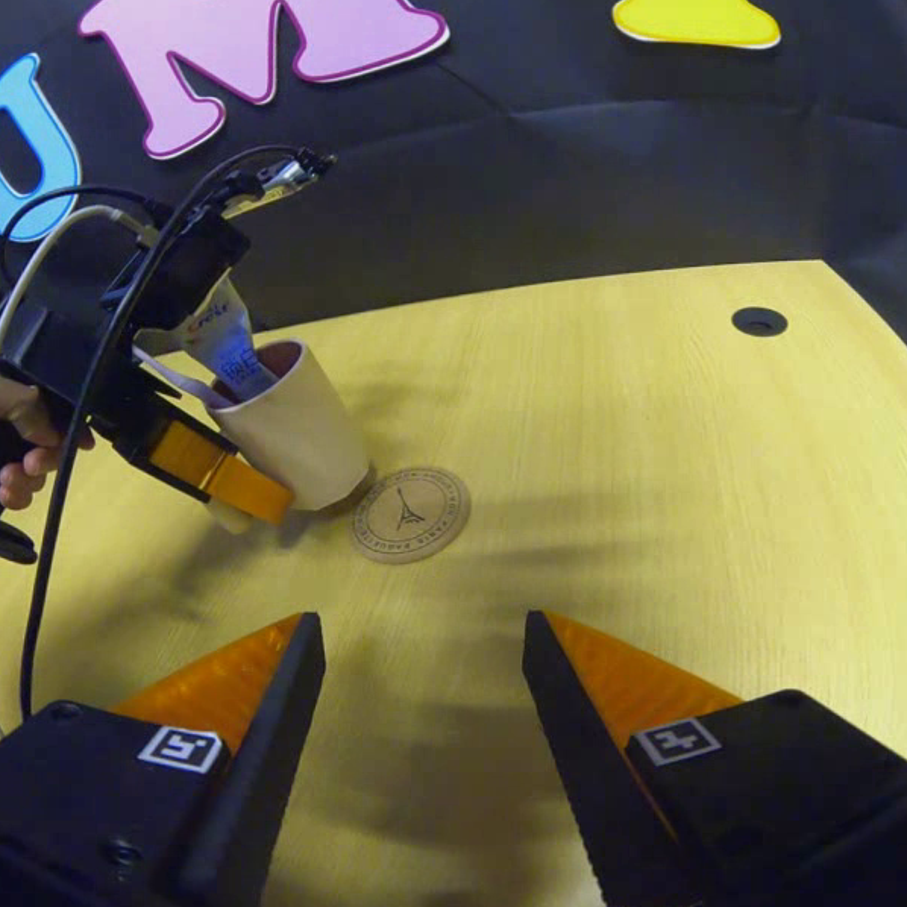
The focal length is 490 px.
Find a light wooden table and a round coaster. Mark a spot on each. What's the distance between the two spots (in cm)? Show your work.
Light wooden table: pixel (730, 504), depth ≈ 24.1 cm
Round coaster: pixel (413, 511), depth ≈ 32.5 cm
Difference in the image plane ≈ 18.9 cm
Depth difference = 32.5 - 24.1 = 8.4 cm
Total distance = √(difference in the image plane² + depth difference²) = √(18.9² + 8.4²) = 20.7 cm
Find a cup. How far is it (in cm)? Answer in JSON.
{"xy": [298, 436], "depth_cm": 29.0}
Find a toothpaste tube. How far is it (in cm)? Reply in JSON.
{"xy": [229, 345], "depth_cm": 28.5}
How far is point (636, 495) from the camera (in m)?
0.274
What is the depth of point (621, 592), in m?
0.227
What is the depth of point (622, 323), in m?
0.424
